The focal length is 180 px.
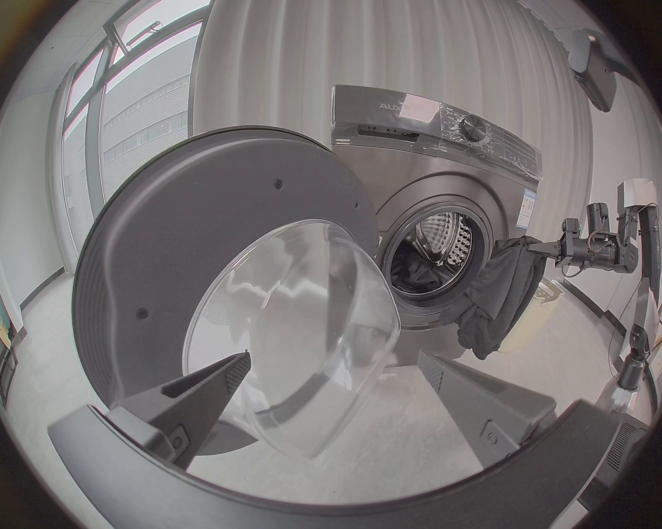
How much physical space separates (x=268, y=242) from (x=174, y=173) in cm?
8.4

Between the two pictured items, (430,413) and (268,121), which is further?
(268,121)

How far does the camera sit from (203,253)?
9.9 cm

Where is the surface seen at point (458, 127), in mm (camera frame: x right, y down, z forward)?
(260, -277, 257)

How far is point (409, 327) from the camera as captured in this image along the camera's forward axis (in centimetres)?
51.4

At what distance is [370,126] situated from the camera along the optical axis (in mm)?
272

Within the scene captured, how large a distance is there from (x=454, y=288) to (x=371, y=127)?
1.672ft

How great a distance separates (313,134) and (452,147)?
622mm

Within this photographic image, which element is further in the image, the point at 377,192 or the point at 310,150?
the point at 377,192

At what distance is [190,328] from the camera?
103 mm

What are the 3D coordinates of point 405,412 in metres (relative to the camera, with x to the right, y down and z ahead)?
(0.253, 0.502, 0.464)

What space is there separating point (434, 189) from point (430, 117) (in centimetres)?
15.0

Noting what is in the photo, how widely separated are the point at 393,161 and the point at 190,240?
35.1 cm

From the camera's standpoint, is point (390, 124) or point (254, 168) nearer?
point (254, 168)

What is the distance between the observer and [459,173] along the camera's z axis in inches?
12.05

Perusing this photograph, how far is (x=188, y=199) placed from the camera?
0.269 ft

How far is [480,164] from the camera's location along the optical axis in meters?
0.287

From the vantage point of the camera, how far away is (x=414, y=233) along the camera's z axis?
65.3 centimetres

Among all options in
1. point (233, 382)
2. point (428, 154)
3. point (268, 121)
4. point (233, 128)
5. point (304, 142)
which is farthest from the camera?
point (268, 121)

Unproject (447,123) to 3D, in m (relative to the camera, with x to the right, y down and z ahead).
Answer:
(0.233, -0.281, 0.256)

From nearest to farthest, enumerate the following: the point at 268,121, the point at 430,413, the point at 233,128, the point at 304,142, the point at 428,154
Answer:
the point at 233,128
the point at 304,142
the point at 428,154
the point at 430,413
the point at 268,121

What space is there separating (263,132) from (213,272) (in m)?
0.112

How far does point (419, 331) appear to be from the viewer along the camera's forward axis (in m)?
0.519
